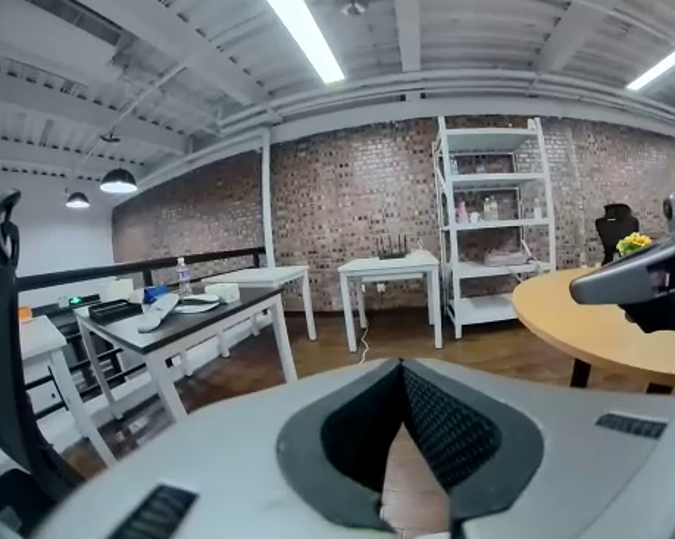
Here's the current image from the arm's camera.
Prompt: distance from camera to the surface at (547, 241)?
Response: 183.9 cm

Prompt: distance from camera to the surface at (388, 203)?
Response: 242.1 cm

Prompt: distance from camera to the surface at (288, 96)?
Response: 205.9 cm

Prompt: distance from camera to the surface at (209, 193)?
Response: 334.1 cm

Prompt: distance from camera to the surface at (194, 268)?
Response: 363.9 cm

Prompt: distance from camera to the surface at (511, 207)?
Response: 193.6 cm

